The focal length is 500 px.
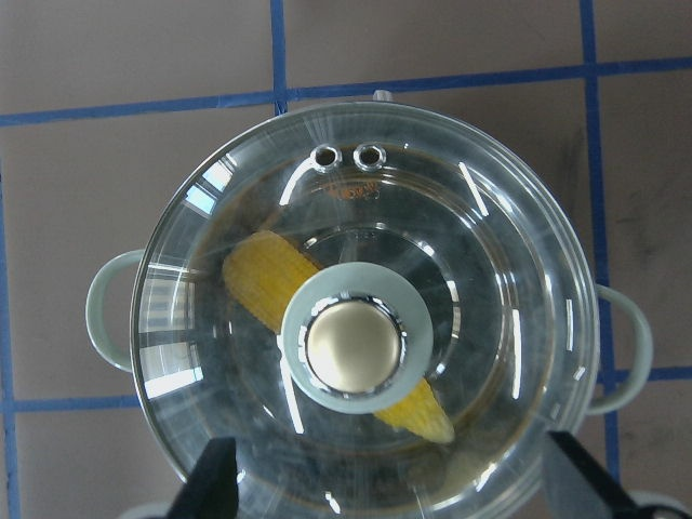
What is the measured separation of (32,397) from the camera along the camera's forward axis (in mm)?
404

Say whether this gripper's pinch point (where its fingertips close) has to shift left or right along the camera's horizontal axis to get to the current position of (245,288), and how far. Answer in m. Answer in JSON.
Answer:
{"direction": "left", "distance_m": 0.069}

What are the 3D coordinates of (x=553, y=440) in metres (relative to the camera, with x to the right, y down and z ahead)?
(0.055, 0.051, 0.138)

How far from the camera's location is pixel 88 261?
0.403m

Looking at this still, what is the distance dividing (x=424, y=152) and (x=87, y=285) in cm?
30.1

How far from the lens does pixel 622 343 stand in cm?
37.6

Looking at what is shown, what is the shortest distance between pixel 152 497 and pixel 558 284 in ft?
1.144

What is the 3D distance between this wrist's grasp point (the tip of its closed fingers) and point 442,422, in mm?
123

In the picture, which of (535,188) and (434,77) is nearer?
(535,188)

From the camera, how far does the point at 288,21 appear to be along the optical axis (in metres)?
0.396

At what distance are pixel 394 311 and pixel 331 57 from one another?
269 millimetres

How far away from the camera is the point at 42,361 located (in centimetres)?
40.4

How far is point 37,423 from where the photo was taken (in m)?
0.403

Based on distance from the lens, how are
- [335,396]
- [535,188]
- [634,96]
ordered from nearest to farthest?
1. [335,396]
2. [535,188]
3. [634,96]

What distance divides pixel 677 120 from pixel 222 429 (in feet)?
1.274

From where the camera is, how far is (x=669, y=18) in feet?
1.240

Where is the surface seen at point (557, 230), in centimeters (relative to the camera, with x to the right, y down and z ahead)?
(10.1, -1.3, 24.6)

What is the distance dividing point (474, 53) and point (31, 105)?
1.181ft

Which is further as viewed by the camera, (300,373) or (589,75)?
(589,75)

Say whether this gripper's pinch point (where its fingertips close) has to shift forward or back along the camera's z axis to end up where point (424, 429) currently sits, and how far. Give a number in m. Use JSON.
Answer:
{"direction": "forward", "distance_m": 0.112}

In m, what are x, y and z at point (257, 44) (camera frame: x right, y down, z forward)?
(-0.075, -0.168, 0.397)

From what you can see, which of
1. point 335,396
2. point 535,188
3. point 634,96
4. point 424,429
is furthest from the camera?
point 634,96

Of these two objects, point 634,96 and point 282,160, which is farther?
point 634,96

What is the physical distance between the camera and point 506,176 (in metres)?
0.248

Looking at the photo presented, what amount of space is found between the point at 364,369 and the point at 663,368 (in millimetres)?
298

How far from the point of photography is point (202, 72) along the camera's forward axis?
1.312 feet

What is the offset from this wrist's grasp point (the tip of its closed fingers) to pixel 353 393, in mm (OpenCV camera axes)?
(-11, -8, 31)
